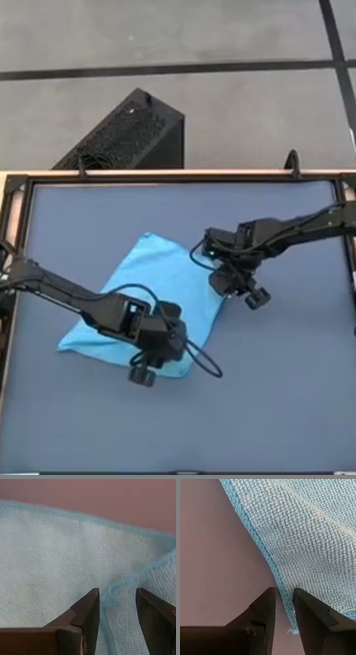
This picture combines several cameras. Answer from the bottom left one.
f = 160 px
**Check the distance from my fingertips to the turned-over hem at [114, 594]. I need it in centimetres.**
approximately 1 cm

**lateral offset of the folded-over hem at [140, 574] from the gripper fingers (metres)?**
right 0.02 m

